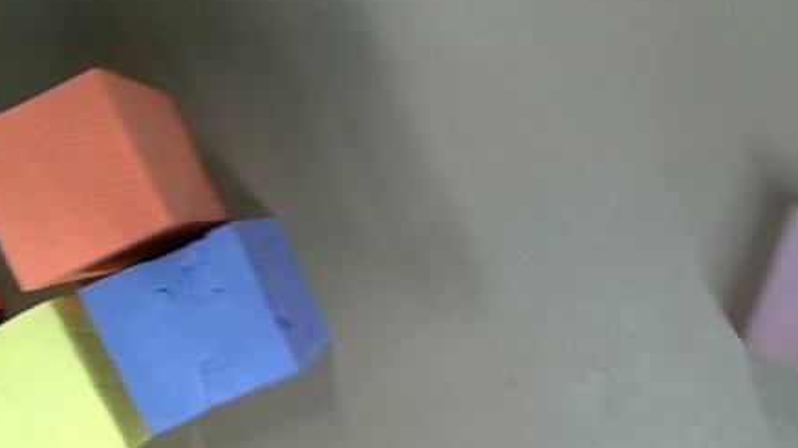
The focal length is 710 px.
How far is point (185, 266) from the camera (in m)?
0.25
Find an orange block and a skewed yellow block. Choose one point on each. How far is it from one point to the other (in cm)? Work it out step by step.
Orange block: at (85, 176), depth ≈ 24.2 cm
Skewed yellow block: at (32, 410), depth ≈ 24.9 cm
Offset in the image plane ≈ 8.5 cm
Depth offset = 24.9 - 24.2 = 0.7 cm
Straight-line distance = √(offset in the image plane² + depth offset²) = √(8.5² + 0.7²) = 8.5 cm
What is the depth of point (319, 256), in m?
0.31
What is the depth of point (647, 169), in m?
0.31
